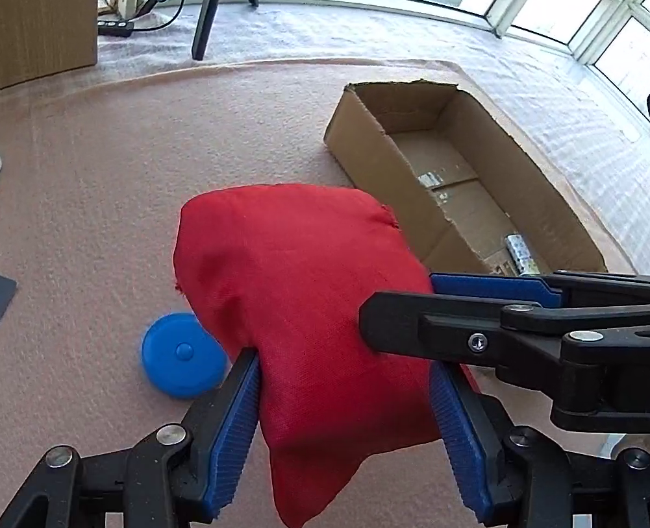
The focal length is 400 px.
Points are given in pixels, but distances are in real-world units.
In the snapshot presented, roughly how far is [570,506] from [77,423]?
0.235 meters

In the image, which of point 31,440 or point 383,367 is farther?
point 31,440

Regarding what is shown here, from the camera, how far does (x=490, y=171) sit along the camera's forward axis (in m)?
0.400

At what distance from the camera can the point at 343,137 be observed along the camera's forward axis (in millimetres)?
345

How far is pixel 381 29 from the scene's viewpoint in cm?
62.3

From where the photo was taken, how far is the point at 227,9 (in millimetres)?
491

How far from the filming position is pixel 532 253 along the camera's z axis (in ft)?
1.223

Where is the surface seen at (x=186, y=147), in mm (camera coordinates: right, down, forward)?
(-121, -99, 321)

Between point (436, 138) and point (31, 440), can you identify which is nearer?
point (31, 440)

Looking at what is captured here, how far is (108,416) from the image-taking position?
0.641 feet

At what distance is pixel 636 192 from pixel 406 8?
65.1cm

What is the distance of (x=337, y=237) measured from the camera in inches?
5.38

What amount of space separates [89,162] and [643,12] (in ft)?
6.151

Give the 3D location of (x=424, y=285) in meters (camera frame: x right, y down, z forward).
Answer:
(0.036, 0.008, 0.143)

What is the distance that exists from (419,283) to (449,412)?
58mm

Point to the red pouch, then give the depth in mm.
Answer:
(306,322), 115 mm

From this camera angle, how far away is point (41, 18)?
265 mm

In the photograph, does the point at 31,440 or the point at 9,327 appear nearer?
the point at 31,440
